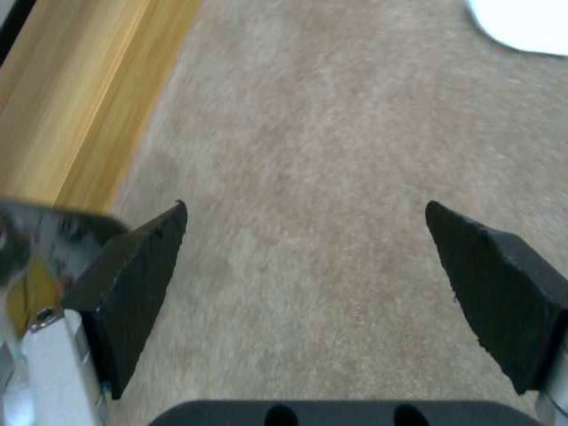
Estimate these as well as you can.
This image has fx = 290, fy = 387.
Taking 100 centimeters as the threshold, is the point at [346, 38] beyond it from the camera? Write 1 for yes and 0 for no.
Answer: 0
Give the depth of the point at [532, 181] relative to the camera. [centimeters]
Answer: ~33.3 centimeters
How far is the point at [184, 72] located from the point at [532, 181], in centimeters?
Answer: ~55.5 centimeters
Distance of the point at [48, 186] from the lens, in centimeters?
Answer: ~47.1 centimeters
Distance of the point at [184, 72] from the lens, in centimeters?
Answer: ~55.0 centimeters
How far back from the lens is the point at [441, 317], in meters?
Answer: ~0.323 meters
